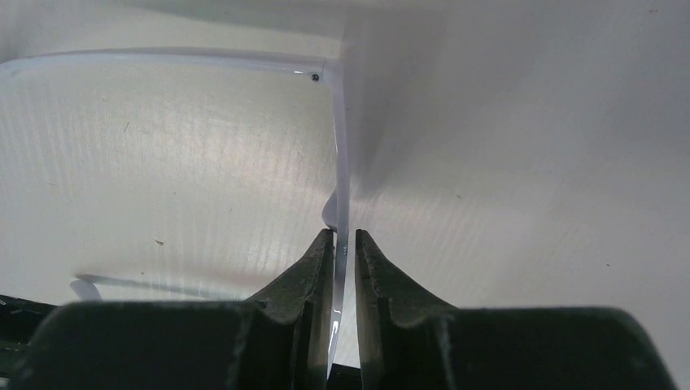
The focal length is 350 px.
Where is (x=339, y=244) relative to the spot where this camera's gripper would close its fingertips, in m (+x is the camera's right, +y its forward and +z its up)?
(-0.002, 0.027, -0.008)

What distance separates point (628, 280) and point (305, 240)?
0.172m

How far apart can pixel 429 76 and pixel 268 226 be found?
0.336 ft

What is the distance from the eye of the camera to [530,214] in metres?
0.166

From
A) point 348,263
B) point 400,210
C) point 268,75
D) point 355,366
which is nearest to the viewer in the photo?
point 268,75

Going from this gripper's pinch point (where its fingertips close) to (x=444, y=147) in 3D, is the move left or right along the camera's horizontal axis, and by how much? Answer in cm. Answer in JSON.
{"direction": "right", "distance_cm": 4.4}

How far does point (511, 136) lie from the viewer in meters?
0.148

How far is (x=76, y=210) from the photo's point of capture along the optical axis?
0.176 metres

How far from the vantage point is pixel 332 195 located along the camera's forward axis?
165 mm

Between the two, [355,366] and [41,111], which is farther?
[355,366]

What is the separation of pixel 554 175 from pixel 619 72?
4.6 centimetres

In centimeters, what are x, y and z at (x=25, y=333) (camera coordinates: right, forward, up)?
(-21.2, 22.8, -9.1)

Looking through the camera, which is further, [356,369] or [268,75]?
[356,369]

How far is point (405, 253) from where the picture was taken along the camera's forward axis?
7.12 inches

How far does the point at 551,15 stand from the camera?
12.5 cm

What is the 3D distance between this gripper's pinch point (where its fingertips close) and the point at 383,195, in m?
0.029

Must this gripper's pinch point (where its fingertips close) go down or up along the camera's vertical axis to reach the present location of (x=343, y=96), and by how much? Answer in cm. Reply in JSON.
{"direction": "up", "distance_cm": 5.7}

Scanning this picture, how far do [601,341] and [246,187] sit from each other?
152 mm

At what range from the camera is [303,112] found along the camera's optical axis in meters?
0.146

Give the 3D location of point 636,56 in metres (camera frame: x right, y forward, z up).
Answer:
(0.109, 0.130, 0.052)

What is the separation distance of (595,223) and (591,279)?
0.038 meters

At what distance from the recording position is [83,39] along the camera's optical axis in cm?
13.6

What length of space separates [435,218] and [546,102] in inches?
2.69

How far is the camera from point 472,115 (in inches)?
5.68

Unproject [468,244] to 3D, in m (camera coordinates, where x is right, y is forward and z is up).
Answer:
(0.061, 0.176, -0.025)

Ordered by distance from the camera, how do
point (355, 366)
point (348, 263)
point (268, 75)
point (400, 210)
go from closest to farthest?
point (268, 75) < point (400, 210) < point (348, 263) < point (355, 366)

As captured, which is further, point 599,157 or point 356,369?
point 356,369
